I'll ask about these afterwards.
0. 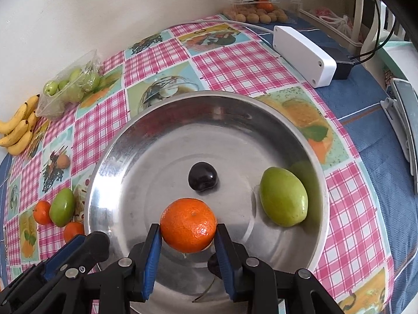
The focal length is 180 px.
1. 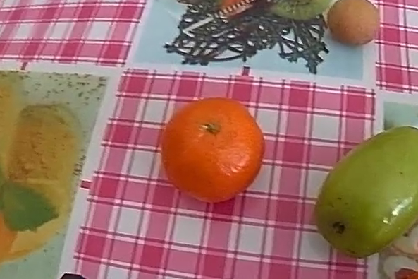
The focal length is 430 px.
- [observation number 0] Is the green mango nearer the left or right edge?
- Left
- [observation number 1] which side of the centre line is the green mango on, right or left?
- Right
